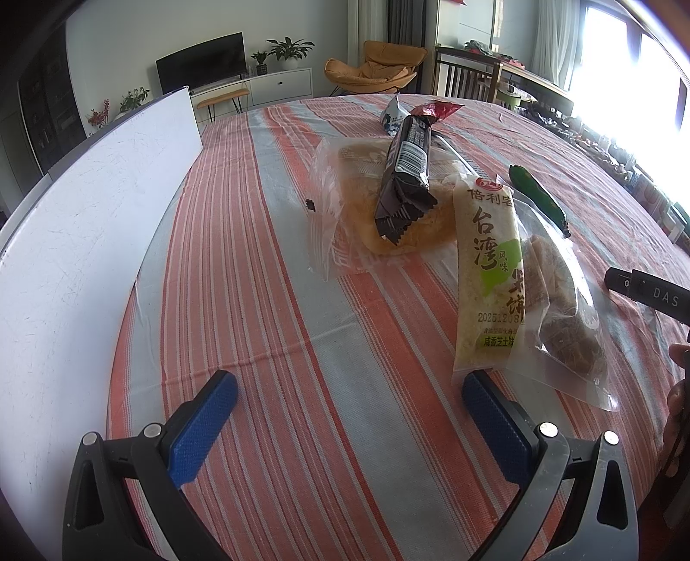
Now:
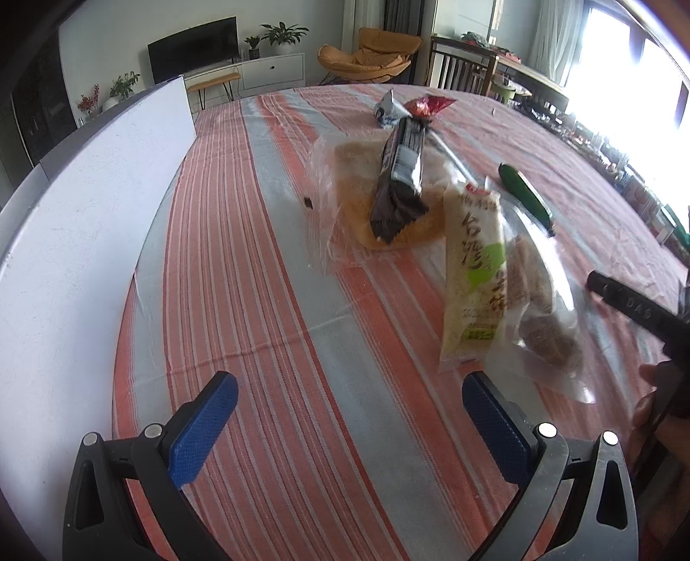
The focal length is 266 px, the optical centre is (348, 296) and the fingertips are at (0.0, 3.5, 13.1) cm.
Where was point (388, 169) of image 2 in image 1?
[392, 163]
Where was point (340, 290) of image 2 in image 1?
[345, 296]
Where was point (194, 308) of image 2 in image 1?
[192, 317]
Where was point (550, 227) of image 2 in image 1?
[565, 227]
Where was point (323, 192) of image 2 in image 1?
[326, 194]
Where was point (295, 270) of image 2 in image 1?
[297, 276]
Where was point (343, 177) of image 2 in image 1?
[347, 177]
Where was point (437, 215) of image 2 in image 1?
[447, 215]
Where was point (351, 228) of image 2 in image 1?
[356, 229]
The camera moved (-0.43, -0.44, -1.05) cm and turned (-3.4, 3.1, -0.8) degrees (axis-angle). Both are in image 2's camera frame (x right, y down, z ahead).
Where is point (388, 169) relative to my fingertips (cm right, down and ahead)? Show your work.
Same point in image 1: (392, 163)
Lens distortion: large, but it has little effect on this depth
With the camera's turn undone = (392, 163) rotated by (3.4, -3.1, 0.8) degrees = (381, 144)
Parallax in y = 144 - 169 = -25 px
Pixels from centre = 144 - 296 = -152 px
Depth = (focal length · move down - pixels from centre · move ahead) / parallax = (266 · (-0.44) - (-152) · (-1.05)) / (-25) = (-117.04 - 159.6) / (-25) = -276.64 / (-25) = 11.1 cm
Right of the camera ≈ 1.8 cm
Down from the camera ≈ -5.8 cm
From the fingertips = (right, down, depth) - fingertips = (1.8, -5.8, 11.1) - (0.0, 3.5, 13.1) = (1.8, -9.3, -2.0) cm
Would the fingertips close on that exact spot? no
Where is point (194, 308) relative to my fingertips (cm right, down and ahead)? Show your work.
Same point in image 1: (192, 317)
Lens distortion: large, but it has little effect on this depth
With the camera's turn undone = (192, 317) rotated by (3.4, -3.1, 0.8) degrees = (172, 299)
Parallax in x = 172 - 194 = -22 px
Pixels from centre = 172 - 348 = -176 px
Depth = (focal length · move right - pixels from centre · move ahead) / parallax = (266 · (-0.43) - (-176) · (-1.05)) / (-22) = (-114.38 - 184.8) / (-22) = -299.18 / (-22) = 13.6 cm
Right of the camera ≈ -9.0 cm
Down from the camera ≈ 0.7 cm
From the fingertips = (right, down, depth) - fingertips = (-9.0, 0.7, 13.6) - (0.0, 3.5, 13.1) = (-9.0, -2.8, 0.5) cm
Would the fingertips close on that exact spot? no
